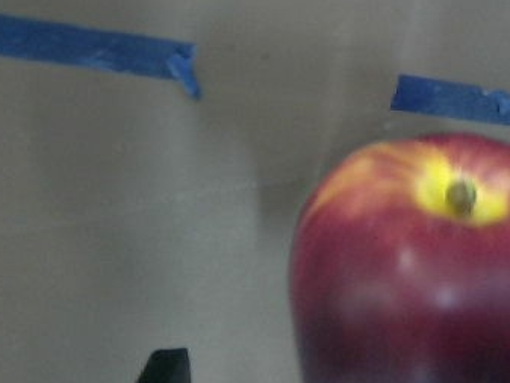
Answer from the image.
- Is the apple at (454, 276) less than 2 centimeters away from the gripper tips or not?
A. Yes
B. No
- B
